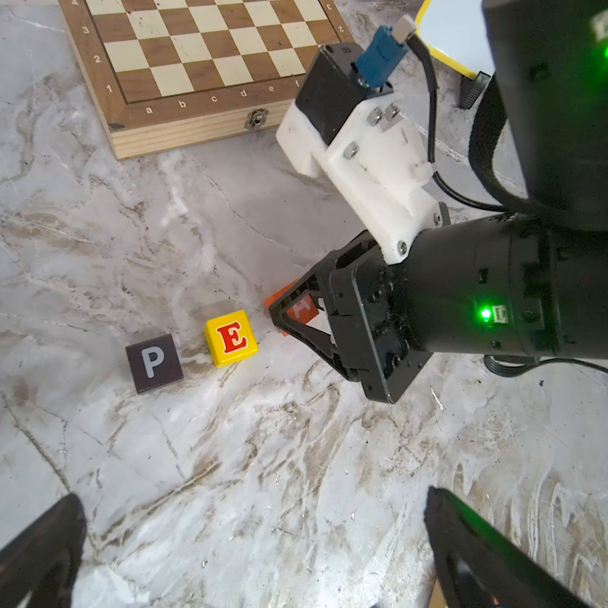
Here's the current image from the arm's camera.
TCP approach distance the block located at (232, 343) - 0.13 metres.
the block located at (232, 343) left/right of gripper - Left.
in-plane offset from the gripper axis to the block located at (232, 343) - Left 0.02 metres, down 0.03 metres.
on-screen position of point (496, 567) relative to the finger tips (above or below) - Below.
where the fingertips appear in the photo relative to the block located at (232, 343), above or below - Below.
